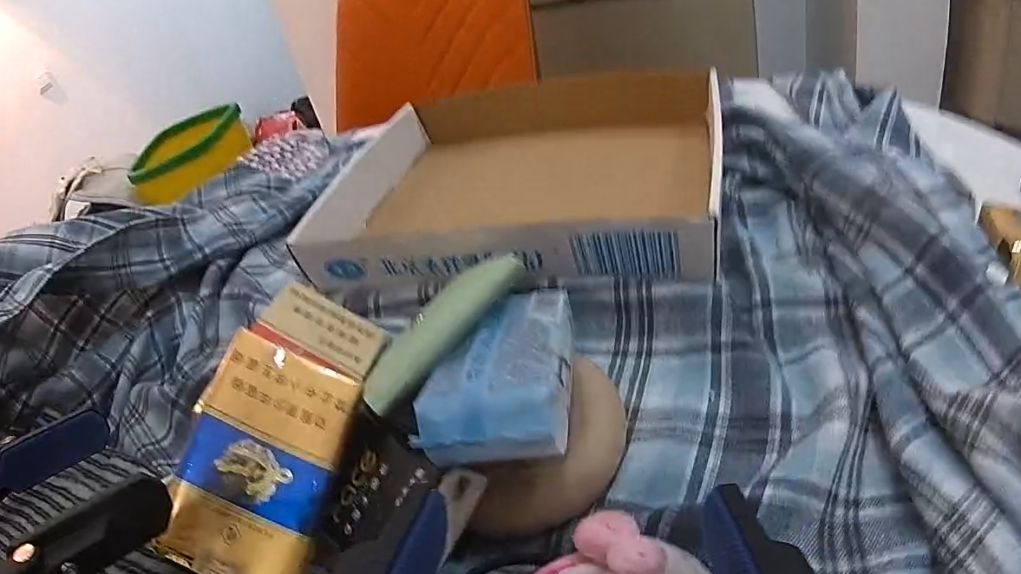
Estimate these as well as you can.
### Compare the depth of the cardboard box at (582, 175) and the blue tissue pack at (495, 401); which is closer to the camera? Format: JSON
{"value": "blue tissue pack"}

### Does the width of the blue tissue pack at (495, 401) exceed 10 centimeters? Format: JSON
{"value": false}

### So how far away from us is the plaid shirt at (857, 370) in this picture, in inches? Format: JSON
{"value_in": 7.1}

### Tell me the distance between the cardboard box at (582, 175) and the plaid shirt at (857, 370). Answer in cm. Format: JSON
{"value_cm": 21.3}

